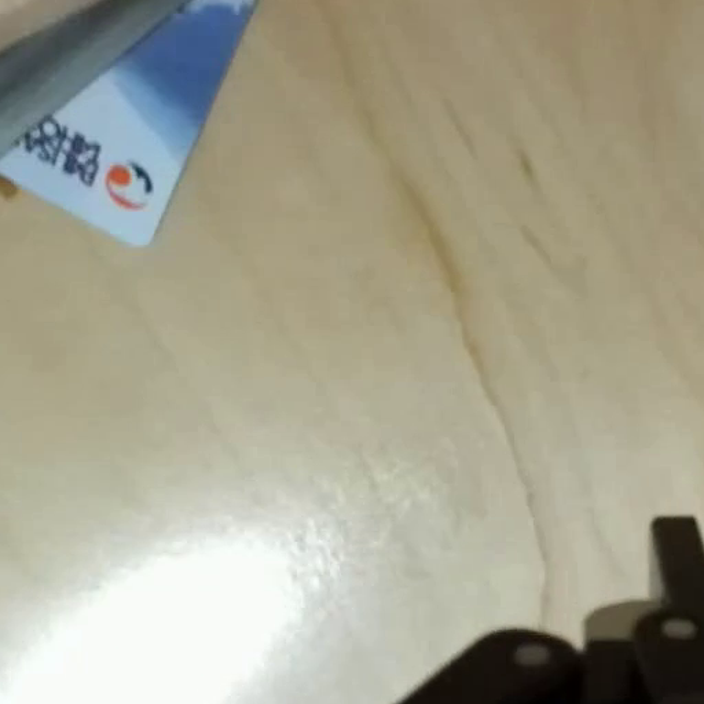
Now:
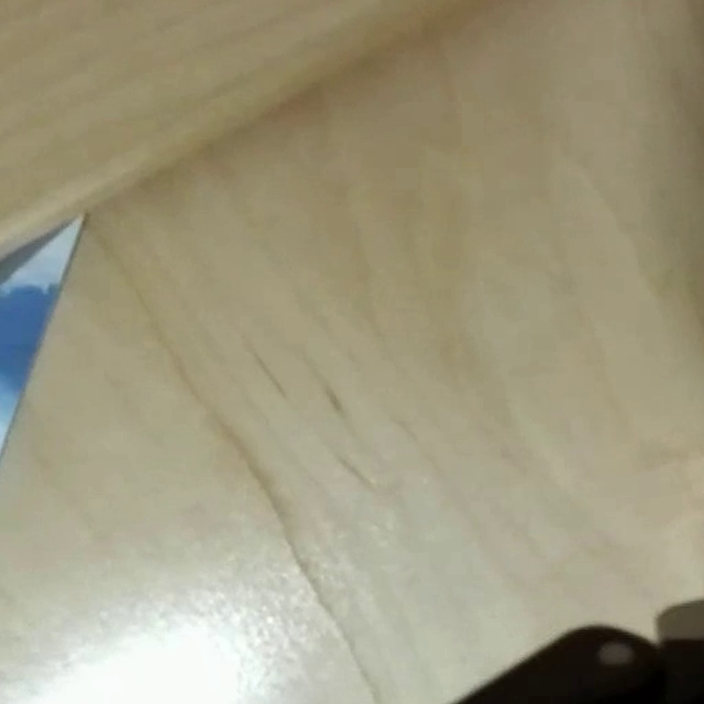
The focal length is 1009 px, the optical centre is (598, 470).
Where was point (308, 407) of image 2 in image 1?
[496, 168]
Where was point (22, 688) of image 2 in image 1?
[170, 456]
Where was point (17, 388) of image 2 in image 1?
[197, 121]
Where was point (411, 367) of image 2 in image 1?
[610, 131]
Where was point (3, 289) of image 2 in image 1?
[193, 6]
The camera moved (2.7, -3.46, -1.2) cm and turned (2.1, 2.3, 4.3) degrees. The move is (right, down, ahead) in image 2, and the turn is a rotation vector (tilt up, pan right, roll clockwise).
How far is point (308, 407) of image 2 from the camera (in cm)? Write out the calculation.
Same point in image 1: (496, 168)
Lens distortion: small
Without the rotation = (496, 168) rotated by (-2.1, -2.3, -4.3) degrees = (435, 216)
Parallax in y = 216 - 407 = -191 px
Pixels from centre = 216 - 470 = -254 px
Depth = (focal length * move down - pixels from centre * move ahead) / parallax = (1009 * (-3.46) - (-254) * (-1.2)) / (-191) = (-3491.14 - 304.8) / (-191) = -3795.94 / (-191) = 19.9 cm
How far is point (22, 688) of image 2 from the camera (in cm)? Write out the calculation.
Same point in image 1: (170, 456)
Lens distortion: small
Without the rotation = (170, 456) rotated by (-2.1, -2.3, -4.3) degrees = (123, 527)
Parallax in y = 527 - 688 = -161 px
Pixels from centre = 527 - 470 = 57 px
Depth = (focal length * move down - pixels from centre * move ahead) / parallax = (1009 * (-3.46) - 57 * (-1.2)) / (-161) = (-3491.14 - (-68.4)) / (-161) = -3422.74 / (-161) = 21.3 cm
